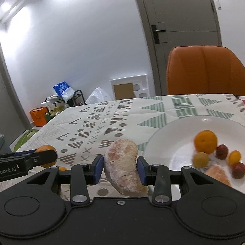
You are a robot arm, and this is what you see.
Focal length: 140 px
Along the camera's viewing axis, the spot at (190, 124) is 9.9 inches out.
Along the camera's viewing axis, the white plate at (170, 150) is 9.2 inches out.
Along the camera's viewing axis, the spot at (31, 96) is 89.2 inches out.
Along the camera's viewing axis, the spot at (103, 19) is 53.0 inches out.
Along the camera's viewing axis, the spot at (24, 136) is 89.0 inches out.
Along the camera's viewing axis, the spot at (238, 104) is 11.9 inches out.
